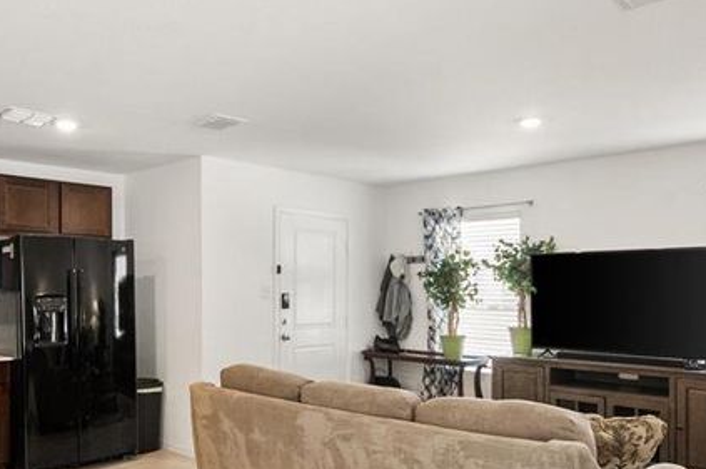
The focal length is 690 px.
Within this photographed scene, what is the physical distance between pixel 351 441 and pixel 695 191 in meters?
3.97

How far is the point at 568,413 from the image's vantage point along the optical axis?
2392 millimetres

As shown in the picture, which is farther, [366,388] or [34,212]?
[34,212]

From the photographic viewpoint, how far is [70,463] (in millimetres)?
4822

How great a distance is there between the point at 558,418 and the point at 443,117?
2.58 m

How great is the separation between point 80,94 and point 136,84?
15.1 inches

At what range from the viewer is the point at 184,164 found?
5639 mm

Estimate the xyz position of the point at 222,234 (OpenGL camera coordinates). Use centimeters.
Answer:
(-109, -1, -563)

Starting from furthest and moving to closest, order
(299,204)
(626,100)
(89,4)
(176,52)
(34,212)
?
(299,204)
(34,212)
(626,100)
(176,52)
(89,4)

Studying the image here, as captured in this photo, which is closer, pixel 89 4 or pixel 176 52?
pixel 89 4

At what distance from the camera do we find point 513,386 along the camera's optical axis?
5685 mm

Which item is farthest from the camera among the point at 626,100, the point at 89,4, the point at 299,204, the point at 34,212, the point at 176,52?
the point at 299,204

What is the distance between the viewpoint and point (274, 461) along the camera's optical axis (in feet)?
9.95

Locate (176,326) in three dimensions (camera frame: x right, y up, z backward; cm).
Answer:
(-150, -78, -561)

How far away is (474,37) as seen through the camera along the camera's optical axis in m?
3.15

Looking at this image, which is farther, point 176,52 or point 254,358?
point 254,358

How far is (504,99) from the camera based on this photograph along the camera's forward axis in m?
4.14

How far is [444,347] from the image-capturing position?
6.40 m

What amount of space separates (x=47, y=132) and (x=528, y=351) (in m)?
4.12

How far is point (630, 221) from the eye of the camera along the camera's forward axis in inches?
229

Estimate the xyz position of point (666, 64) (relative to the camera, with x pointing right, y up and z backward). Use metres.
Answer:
(1.50, 0.80, -3.62)

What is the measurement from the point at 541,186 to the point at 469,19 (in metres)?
3.63

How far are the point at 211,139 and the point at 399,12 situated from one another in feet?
7.90
